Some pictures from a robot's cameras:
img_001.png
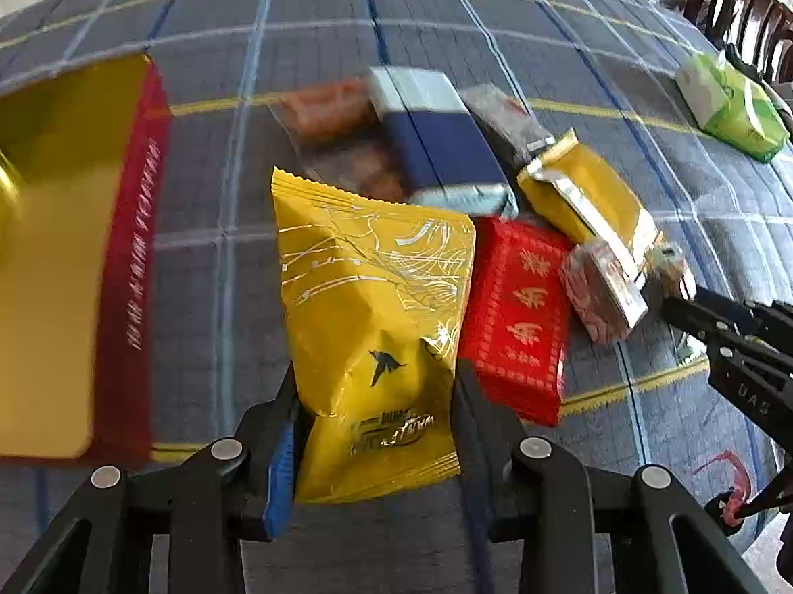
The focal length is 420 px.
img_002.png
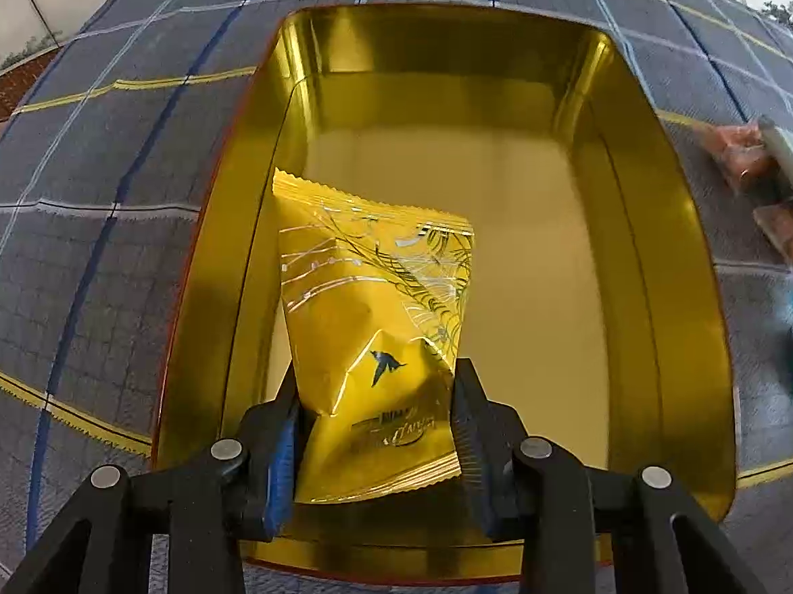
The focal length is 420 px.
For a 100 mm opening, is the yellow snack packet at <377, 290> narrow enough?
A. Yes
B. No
A
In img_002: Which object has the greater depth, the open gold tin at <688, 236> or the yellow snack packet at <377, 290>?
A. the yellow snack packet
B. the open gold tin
B
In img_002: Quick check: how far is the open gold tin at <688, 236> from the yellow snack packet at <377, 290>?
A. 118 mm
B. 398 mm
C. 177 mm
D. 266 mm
A
